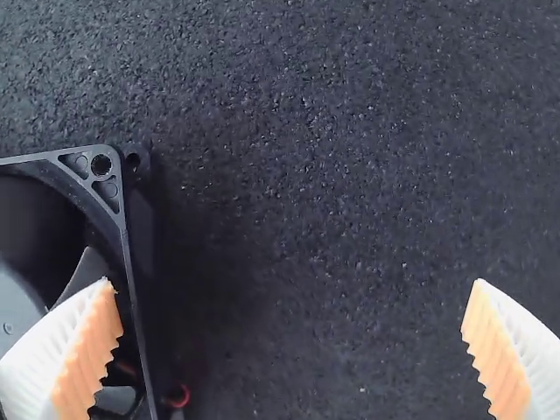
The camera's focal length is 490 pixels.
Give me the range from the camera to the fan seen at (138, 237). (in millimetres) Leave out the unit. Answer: 112
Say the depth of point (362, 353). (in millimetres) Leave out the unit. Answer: 140
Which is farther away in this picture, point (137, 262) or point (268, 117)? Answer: point (268, 117)
